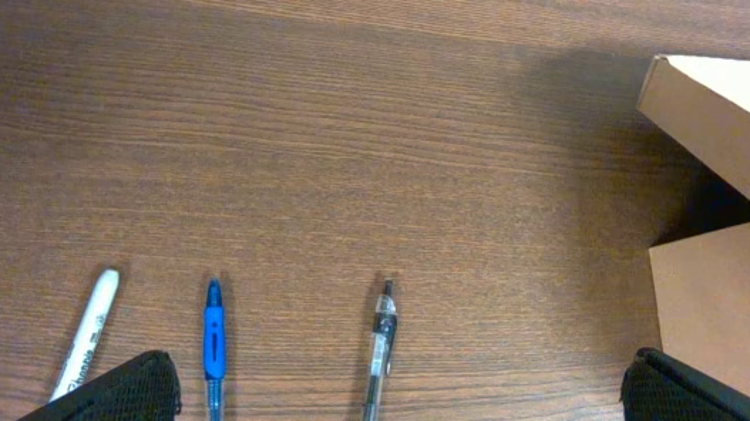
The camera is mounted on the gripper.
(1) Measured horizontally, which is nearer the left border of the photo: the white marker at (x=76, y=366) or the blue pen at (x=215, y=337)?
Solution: The white marker
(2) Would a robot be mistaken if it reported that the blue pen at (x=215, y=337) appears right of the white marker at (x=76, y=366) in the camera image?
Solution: No
